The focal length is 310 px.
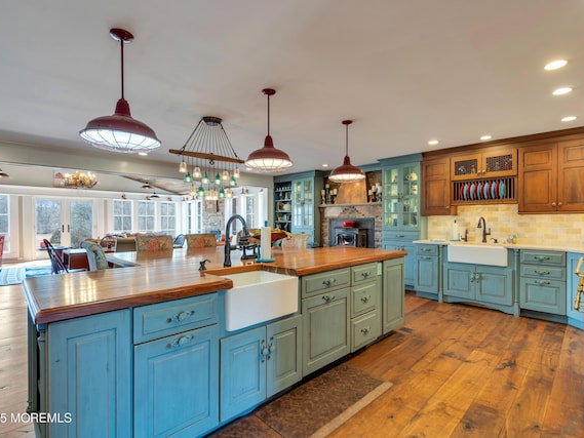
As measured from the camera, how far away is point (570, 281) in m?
3.54

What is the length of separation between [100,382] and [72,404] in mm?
114

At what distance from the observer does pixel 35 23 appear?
180 centimetres

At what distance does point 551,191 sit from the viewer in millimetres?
3930

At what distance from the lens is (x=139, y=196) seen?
11257 mm

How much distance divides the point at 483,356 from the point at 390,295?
958mm

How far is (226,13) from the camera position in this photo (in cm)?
172

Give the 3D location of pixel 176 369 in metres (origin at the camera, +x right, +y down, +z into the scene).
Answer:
(-0.59, 0.77, 1.58)

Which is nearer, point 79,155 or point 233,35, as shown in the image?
point 233,35

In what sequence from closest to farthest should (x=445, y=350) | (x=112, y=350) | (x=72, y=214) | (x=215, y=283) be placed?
(x=112, y=350) → (x=215, y=283) → (x=445, y=350) → (x=72, y=214)

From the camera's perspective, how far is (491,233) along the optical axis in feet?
15.4

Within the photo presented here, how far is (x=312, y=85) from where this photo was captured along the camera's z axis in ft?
8.59

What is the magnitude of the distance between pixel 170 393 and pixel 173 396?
3 centimetres

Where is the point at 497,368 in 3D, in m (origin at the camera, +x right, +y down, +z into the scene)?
(1.74, 1.27, 2.58)

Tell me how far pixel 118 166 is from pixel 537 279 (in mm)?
6543

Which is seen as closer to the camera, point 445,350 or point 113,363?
point 113,363

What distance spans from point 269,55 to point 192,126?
78.3 inches

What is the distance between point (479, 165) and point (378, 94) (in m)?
2.72

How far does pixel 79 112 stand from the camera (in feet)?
10.8

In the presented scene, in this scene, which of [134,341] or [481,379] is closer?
[134,341]

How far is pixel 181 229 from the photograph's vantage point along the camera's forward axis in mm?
12321

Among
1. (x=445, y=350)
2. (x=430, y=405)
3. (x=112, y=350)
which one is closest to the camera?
(x=112, y=350)

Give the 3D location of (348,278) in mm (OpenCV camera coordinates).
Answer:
(486, 511, 2628)
